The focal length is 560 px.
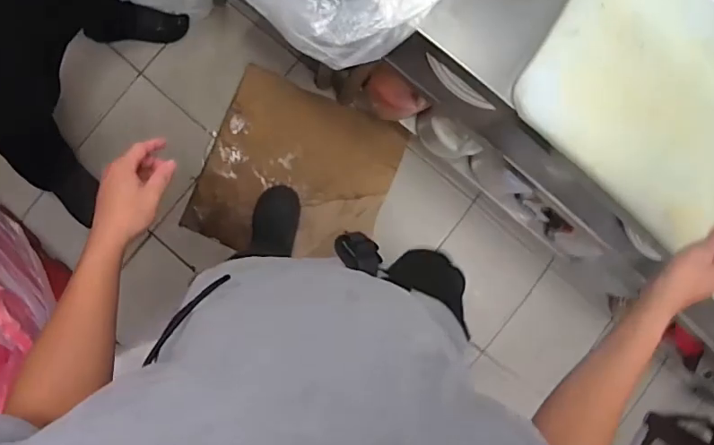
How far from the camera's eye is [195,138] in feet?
4.546

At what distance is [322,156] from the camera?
1407 millimetres

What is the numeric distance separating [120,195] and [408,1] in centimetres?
36.5

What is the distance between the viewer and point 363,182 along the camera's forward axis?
4.657 ft

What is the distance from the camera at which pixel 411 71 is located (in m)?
0.927

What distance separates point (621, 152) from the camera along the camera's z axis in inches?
24.14

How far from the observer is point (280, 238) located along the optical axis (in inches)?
54.23

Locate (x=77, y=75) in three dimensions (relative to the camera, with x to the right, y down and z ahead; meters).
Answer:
(-0.767, -0.383, 1.343)

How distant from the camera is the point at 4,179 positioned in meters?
1.569

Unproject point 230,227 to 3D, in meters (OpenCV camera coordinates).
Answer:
(-0.320, 0.018, 1.390)

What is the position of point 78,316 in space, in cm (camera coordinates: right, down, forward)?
(-24.0, 9.4, 44.4)

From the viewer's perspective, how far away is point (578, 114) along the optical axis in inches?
23.85

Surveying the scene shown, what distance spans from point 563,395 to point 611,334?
0.249ft

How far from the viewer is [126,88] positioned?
1.354 meters
